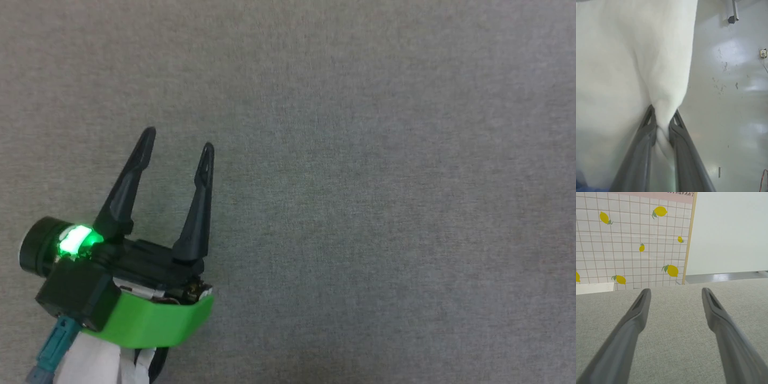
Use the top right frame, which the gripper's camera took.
- the spot at (738, 26) distance from the spot at (753, 163) (inches): 50.4
- front-most of the spot at (760, 48), the spot at (726, 76): spot at (726, 76)
- depth of the spot at (740, 111) (inches): 46.1
- the spot at (726, 76) → the spot at (738, 68) length (inches): 8.5
- the spot at (738, 68) depth estimate (inches): 46.7
- the spot at (696, 96) depth estimate (inches): 32.7
